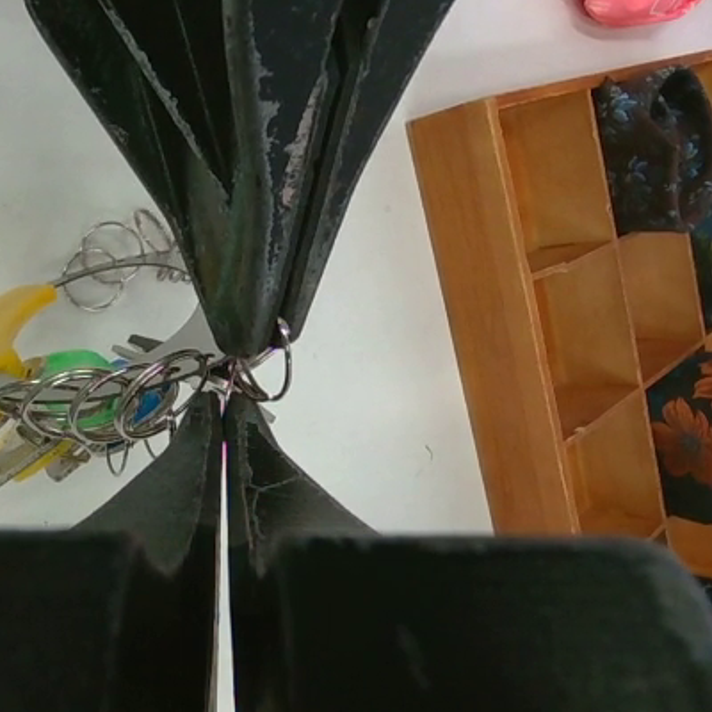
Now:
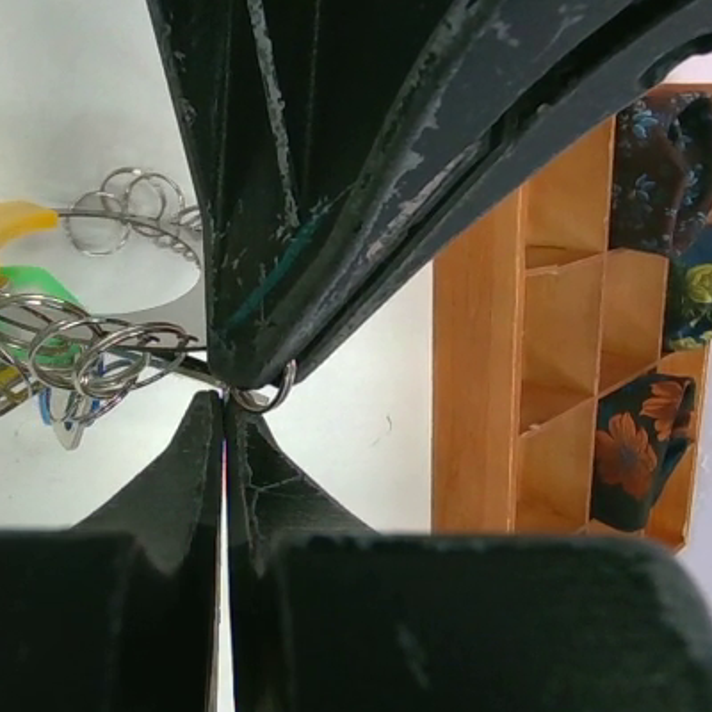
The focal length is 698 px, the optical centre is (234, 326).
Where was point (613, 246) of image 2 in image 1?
[622, 232]
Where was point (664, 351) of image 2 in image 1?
[709, 327]
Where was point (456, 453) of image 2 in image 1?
[505, 470]
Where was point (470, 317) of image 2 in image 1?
[488, 331]
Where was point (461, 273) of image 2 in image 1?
[470, 289]
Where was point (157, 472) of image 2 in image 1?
on the gripper
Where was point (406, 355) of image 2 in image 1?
[432, 380]
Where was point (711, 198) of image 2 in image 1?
out of view
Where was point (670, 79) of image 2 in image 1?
[652, 57]
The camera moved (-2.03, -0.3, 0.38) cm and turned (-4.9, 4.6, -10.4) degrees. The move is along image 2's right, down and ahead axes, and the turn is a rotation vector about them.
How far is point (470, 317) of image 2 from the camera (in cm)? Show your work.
Same point in image 1: (488, 331)
Lens distortion: small
With the camera's turn undone = (488, 331) rotated by (4.9, -4.6, 10.4) degrees = (427, 312)
Shift in x = 427 - 470 = -43 px
Pixels from centre = 427 - 234 = 193 px
Depth = (focal length * move right - pixels from centre * move ahead) / shift = (698 * (-2.03) - 193 * 0.38) / (-43) = (-1416.94 - 73.34) / (-43) = -1490.28 / (-43) = 34.7 cm
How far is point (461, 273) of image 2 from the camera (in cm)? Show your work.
Same point in image 1: (470, 289)
Lens distortion: small
With the camera's turn undone = (470, 289) rotated by (4.9, -4.6, 10.4) degrees = (419, 268)
Shift in x = 419 - 461 = -42 px
Pixels from centre = 419 - 234 = 185 px
Depth = (focal length * move right - pixels from centre * move ahead) / shift = (698 * (-2.03) - 185 * 0.38) / (-42) = (-1416.94 - 70.3) / (-42) = -1487.24 / (-42) = 35.4 cm
